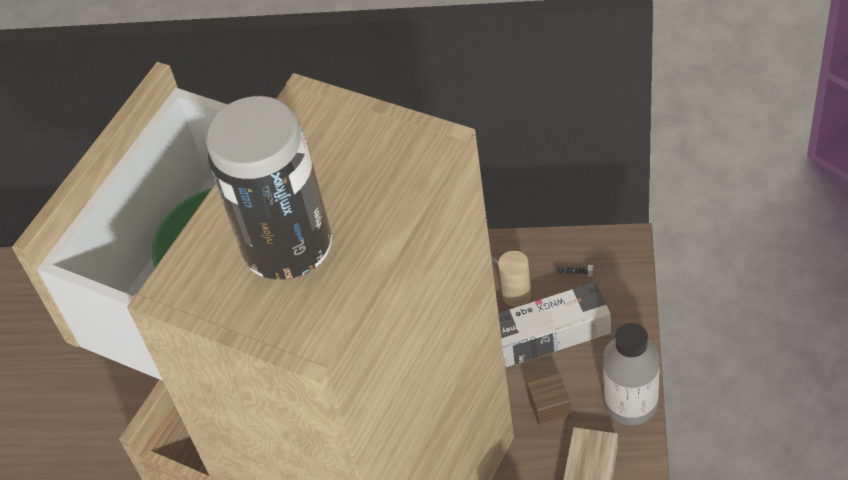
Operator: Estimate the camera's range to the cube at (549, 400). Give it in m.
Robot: 1.42
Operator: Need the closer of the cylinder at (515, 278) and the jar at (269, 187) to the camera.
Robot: jar
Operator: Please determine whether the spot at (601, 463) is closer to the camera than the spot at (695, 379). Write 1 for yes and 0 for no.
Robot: 1
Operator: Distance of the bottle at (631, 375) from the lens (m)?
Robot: 1.36
